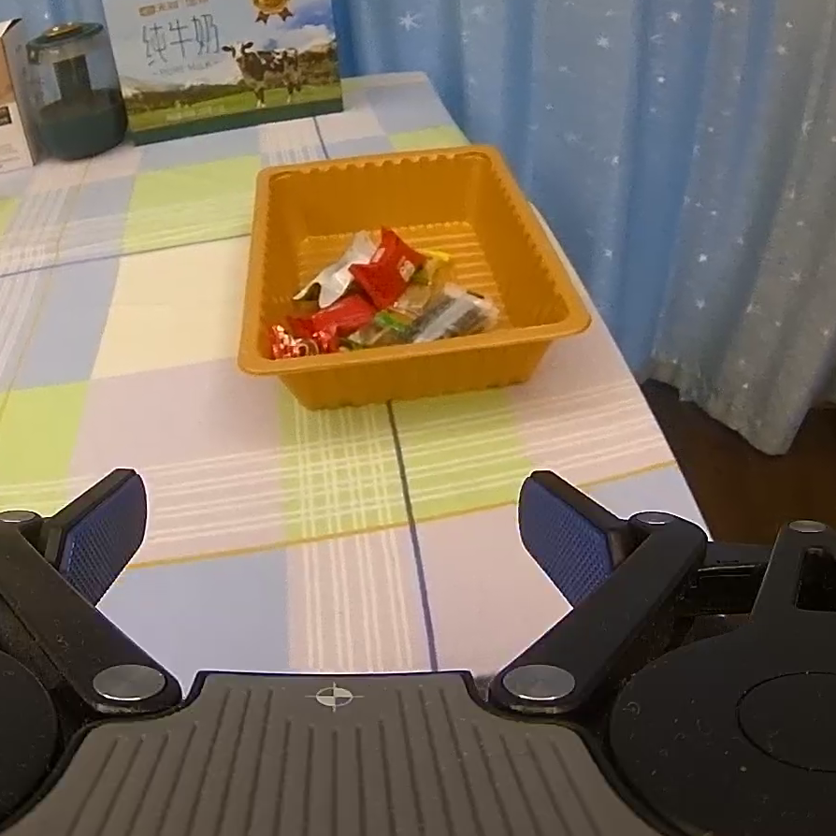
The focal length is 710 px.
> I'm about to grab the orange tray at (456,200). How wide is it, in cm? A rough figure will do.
22 centimetres.
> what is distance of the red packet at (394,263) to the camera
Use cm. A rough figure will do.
53 centimetres.
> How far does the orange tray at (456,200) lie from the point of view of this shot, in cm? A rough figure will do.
62 centimetres.
